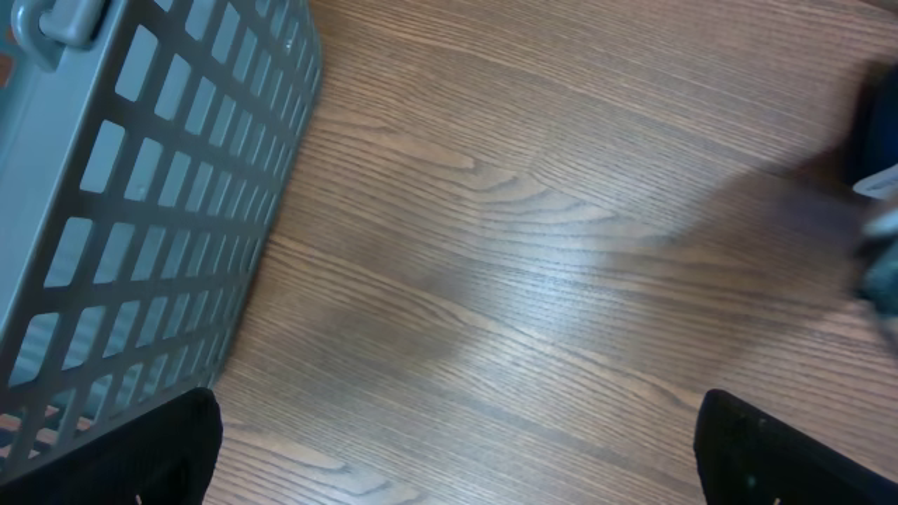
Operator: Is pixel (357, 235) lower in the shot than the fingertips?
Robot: No.
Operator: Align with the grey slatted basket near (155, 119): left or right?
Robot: Should be left.
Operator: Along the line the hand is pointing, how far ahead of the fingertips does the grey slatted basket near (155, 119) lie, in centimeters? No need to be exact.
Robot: Approximately 12 centimeters.
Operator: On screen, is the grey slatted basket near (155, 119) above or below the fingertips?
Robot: In the photo, the grey slatted basket near (155, 119) is above the fingertips.
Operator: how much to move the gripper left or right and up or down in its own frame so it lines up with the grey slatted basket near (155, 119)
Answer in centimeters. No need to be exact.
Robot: Go 12 centimeters left and 4 centimeters up.
